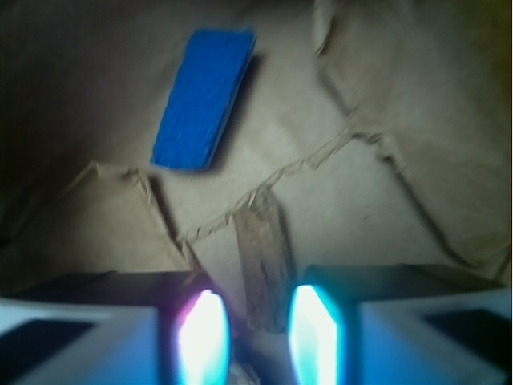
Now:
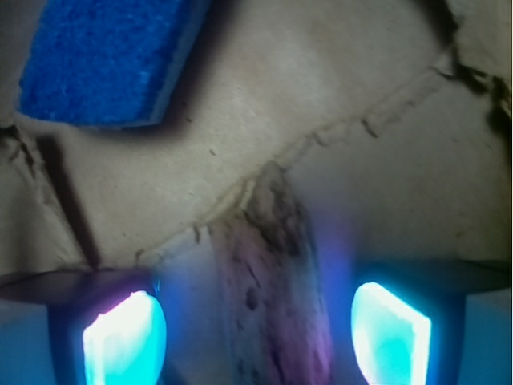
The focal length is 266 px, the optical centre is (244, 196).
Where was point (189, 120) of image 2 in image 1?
[223, 164]
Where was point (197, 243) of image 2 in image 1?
[227, 223]
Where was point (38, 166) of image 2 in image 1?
[148, 188]
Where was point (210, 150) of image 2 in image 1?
[233, 179]
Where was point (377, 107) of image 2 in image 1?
[315, 154]
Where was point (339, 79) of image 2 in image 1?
[295, 141]
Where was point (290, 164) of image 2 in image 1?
[272, 183]
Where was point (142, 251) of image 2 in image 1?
[200, 228]
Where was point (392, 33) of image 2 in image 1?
[322, 116]
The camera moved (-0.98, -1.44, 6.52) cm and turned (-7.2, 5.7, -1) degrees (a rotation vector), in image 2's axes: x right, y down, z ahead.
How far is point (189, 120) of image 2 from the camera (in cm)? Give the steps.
Match in image 1: (223, 164)
Lens distortion: small
With the camera's turn undone = (223, 164) rotated by (7.2, -5.7, 1) degrees = (196, 128)
Parallax in y = 128 − 120 = 8 px, too small to triangulate
Estimated depth ≈ 6.5 cm
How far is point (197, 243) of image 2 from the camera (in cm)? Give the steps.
Match in image 1: (227, 223)
Lens distortion: small
With the camera's turn undone = (227, 223) rotated by (7.2, -5.7, 1) degrees = (200, 189)
Parallax in y = 189 − 243 = -54 px
Pixels from centre = 189 − 196 = -7 px
Depth = (focal length × move down − pixels from centre × move ahead) ÷ parallax = (266 × (-1.44) − (-7) × 6.52) ÷ (-54) = (-383.04 − (-45.64)) ÷ (-54) = -337.4 ÷ (-54) = 6.2 cm
